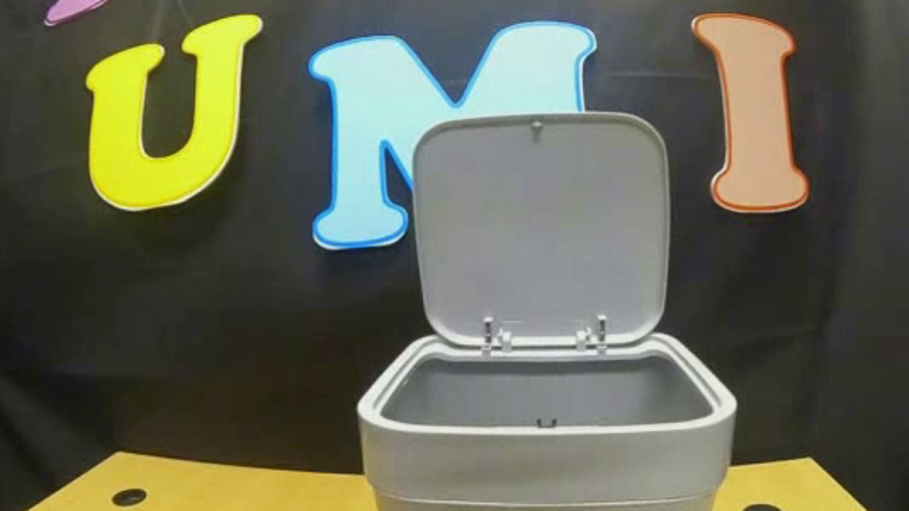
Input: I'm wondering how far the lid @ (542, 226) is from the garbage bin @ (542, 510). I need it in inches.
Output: 9.0 in.
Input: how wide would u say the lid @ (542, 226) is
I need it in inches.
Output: 7.5 in.
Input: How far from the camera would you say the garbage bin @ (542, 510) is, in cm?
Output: 25.6 cm.
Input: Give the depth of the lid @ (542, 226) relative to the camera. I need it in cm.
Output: 38.3 cm.
